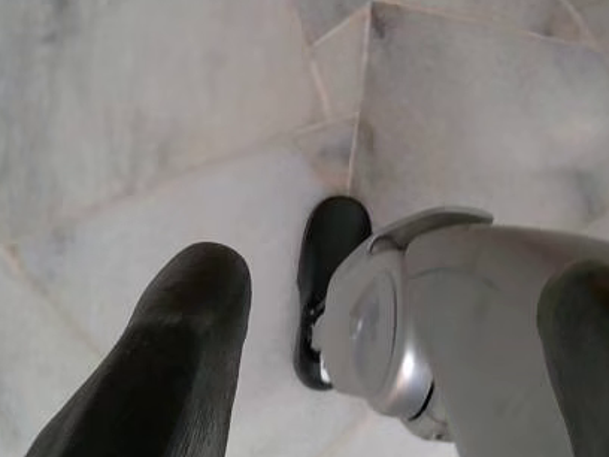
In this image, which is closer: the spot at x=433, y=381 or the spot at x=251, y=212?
the spot at x=433, y=381
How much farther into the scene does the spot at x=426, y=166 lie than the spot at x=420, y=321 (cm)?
39.6 cm
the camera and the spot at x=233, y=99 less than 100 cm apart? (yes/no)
yes
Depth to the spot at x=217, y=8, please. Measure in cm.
63.1 cm
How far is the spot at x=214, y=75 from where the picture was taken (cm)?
63.0 cm
